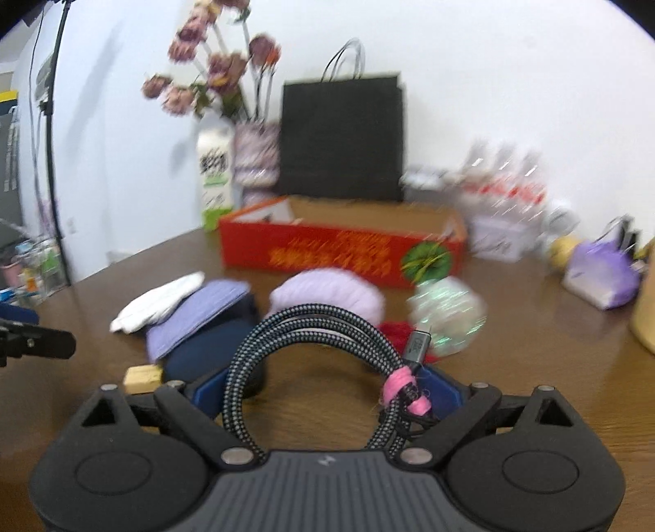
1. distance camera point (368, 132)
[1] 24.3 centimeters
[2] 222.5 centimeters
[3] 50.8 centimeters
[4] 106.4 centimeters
3
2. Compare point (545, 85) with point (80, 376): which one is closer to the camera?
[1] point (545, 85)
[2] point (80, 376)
2
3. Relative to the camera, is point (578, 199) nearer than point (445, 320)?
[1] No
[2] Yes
1
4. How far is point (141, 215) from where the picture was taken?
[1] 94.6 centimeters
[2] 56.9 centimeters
1
